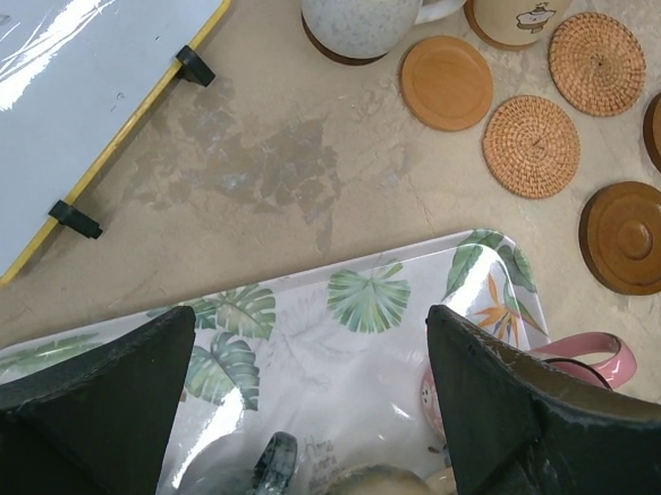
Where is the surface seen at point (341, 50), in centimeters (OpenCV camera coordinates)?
(0.9, -15.9, 35.3)

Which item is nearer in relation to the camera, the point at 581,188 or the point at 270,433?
the point at 270,433

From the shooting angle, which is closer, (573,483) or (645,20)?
(573,483)

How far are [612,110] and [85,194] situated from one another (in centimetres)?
48.7

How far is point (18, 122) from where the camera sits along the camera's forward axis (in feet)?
0.950

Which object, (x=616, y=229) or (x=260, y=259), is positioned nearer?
(x=260, y=259)

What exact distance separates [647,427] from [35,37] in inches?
14.38

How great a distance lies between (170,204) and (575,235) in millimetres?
366

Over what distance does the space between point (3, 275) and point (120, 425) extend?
0.897 ft

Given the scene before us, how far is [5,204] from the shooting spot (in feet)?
0.964

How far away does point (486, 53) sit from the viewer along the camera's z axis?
41.5cm

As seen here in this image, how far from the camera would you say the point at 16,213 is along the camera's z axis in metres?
0.299

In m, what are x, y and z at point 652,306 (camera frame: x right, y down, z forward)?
(0.311, 0.057, 0.419)

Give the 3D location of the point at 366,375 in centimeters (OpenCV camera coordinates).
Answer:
(3.0, 10.4, 36.1)

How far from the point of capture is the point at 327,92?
38.5cm

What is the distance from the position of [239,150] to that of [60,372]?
299 mm

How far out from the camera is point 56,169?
0.307 m

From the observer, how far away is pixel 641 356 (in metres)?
0.412

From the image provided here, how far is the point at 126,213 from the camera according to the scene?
0.348 m

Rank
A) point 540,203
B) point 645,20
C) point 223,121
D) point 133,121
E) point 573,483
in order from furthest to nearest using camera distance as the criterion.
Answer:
point 645,20 > point 540,203 > point 223,121 > point 133,121 > point 573,483

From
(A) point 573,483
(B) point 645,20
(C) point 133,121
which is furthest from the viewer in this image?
(B) point 645,20

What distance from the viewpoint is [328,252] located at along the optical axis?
37.2cm

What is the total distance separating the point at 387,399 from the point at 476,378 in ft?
0.915
